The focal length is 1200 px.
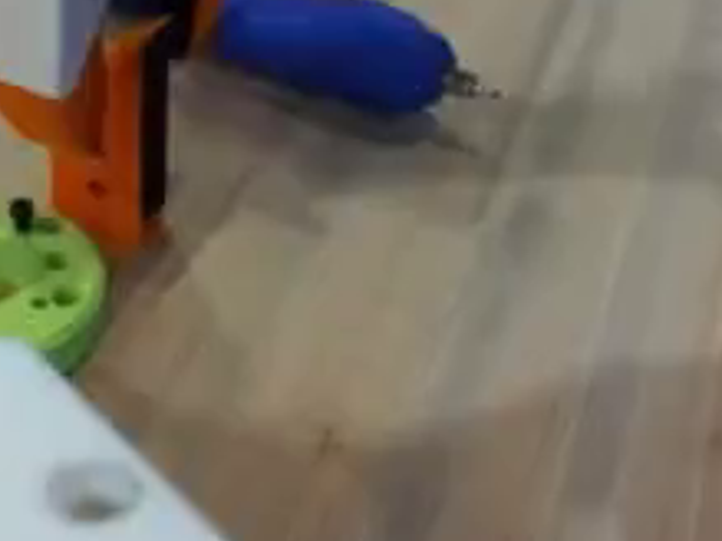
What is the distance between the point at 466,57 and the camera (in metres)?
0.583

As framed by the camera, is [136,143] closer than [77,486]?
No

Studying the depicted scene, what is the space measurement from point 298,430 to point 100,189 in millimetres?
118

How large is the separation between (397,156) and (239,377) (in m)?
0.149

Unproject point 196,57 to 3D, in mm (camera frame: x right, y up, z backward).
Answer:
(-78, 100, -554)

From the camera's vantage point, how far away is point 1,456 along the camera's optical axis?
5.45 inches

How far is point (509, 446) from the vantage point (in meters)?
0.390

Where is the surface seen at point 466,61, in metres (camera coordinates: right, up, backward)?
(0.050, 0.101, -0.580)

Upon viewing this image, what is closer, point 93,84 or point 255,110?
point 93,84

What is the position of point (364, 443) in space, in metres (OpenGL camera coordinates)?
(0.000, -0.054, -0.383)

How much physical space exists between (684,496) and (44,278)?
21.4 cm

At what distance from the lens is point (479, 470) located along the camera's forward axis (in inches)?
14.99

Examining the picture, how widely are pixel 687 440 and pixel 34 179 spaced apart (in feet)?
0.846

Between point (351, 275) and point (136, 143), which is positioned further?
point (351, 275)

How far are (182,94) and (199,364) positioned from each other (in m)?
0.170

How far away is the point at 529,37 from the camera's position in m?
0.605

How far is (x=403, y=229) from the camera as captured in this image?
46.9cm

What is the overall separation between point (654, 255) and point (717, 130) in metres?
0.108

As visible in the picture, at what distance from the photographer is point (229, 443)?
14.76 inches

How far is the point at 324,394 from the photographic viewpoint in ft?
1.301

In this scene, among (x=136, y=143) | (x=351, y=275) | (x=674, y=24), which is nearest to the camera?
(x=136, y=143)

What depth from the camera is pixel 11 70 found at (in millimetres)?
325

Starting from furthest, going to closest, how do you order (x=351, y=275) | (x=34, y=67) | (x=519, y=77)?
(x=519, y=77) > (x=351, y=275) > (x=34, y=67)
